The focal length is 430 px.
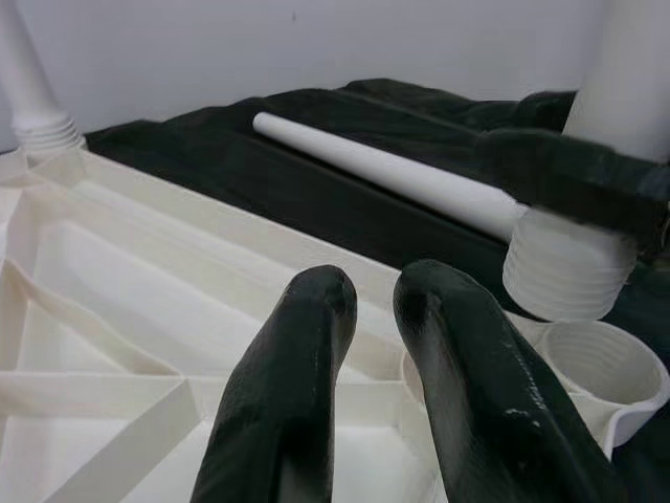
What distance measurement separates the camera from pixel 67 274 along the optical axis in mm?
274

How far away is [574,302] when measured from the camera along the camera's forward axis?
16.9 centimetres

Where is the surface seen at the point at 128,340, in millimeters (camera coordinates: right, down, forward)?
(-115, 47, 227)

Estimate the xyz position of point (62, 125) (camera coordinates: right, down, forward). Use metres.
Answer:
(-0.258, -0.119, 0.387)

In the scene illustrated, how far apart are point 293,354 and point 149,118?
19.67 inches

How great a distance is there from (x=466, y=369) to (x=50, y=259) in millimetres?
308

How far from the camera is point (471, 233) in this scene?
366 mm

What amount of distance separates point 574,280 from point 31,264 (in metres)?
0.31

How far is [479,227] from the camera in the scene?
36.4 cm

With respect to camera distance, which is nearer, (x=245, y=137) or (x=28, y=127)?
(x=28, y=127)

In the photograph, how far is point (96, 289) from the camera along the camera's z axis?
26.6 centimetres

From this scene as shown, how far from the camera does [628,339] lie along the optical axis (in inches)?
8.38

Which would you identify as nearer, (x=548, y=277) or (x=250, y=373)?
(x=250, y=373)

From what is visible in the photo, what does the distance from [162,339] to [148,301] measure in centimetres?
3.7

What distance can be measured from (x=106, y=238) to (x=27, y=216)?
5.5cm

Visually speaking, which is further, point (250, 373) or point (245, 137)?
point (245, 137)

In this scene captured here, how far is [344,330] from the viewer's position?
84 mm

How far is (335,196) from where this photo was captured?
0.41 meters

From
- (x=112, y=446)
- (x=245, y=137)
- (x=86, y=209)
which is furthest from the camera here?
(x=245, y=137)

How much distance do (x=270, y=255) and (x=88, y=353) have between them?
116mm

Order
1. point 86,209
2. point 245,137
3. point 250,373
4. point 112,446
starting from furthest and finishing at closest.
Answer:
point 245,137, point 86,209, point 112,446, point 250,373

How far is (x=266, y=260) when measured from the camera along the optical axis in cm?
28.0

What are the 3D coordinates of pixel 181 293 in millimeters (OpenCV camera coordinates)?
(-102, 26, 270)
